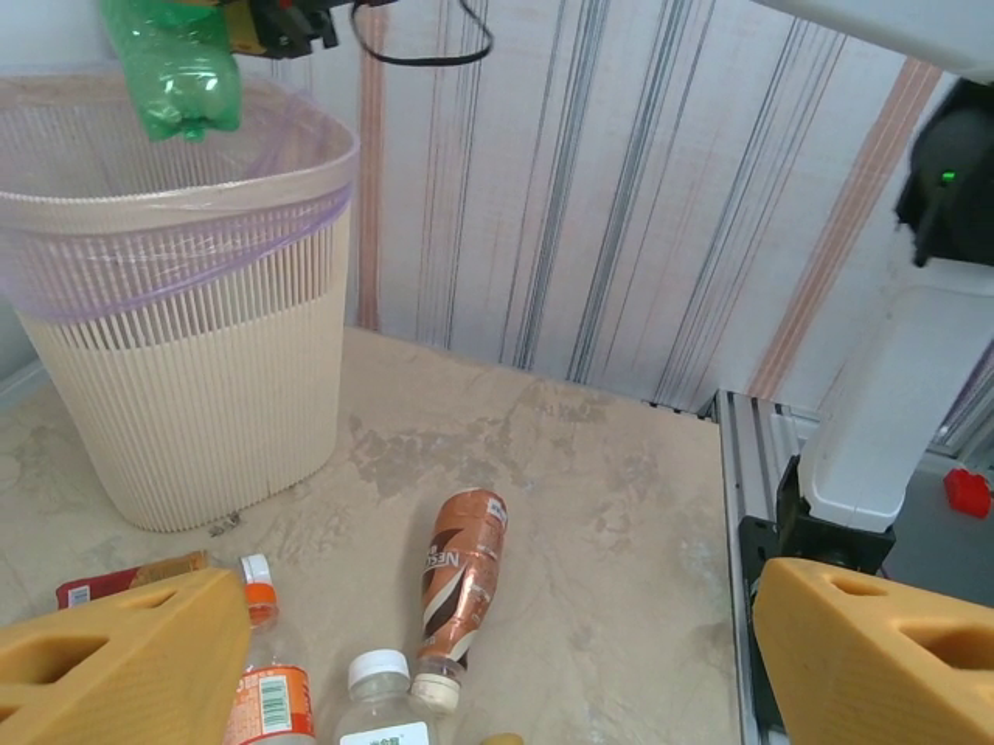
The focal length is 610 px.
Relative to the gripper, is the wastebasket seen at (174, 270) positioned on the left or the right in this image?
left
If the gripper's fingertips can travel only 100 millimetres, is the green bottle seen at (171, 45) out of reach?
yes
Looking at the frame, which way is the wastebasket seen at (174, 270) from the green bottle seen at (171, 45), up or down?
down
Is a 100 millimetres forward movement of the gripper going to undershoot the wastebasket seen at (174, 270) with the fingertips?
yes
